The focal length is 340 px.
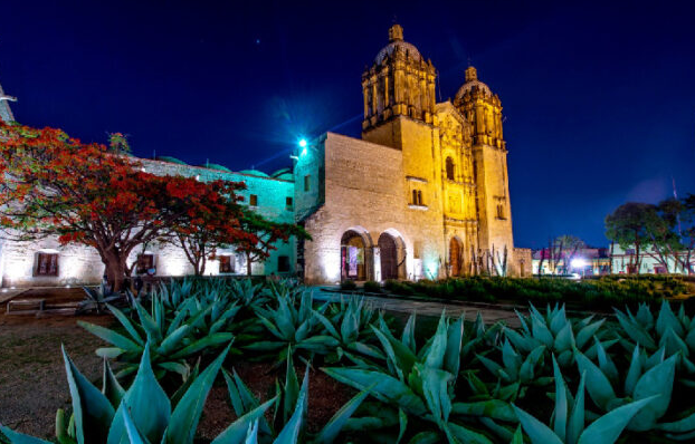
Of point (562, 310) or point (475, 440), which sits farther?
point (562, 310)

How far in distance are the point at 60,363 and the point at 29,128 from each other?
4856 millimetres

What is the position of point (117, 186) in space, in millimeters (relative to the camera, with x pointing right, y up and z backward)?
(-4275, 661, -6293)

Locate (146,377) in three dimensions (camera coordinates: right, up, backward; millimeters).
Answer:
(-587, -455, -996)

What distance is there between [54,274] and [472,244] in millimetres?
22989

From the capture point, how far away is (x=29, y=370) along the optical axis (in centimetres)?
293

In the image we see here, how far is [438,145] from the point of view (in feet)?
72.4

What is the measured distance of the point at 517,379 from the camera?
2.22 meters

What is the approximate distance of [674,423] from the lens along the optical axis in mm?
1606

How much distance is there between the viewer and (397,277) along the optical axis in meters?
19.2

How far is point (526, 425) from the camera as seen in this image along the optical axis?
125 centimetres

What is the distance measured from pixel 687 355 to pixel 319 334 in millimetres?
2619

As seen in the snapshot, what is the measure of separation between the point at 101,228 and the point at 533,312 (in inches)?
301

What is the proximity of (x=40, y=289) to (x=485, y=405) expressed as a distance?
52.2ft

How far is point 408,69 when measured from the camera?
68.9ft

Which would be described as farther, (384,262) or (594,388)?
(384,262)

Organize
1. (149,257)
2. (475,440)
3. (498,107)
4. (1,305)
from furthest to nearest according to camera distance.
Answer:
(498,107) > (149,257) > (1,305) > (475,440)

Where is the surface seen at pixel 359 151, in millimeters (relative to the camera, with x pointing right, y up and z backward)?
(616, 3777, -18274)

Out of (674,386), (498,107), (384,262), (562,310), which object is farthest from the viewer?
(498,107)

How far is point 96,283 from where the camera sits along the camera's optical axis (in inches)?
621

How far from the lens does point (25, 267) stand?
1457 centimetres

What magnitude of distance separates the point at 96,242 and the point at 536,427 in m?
8.23
